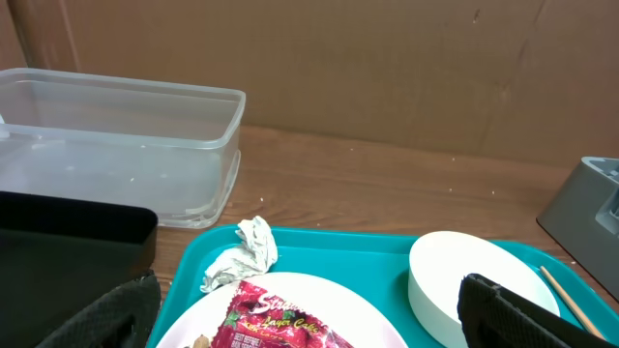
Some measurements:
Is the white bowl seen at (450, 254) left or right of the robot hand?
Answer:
right
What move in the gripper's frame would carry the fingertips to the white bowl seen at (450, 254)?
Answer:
right 13.0 cm, down 12.3 cm and forward 15.8 cm
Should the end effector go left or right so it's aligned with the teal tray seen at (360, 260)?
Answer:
right
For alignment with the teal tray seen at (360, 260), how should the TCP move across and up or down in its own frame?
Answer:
right 5.3 cm and down 15.5 cm
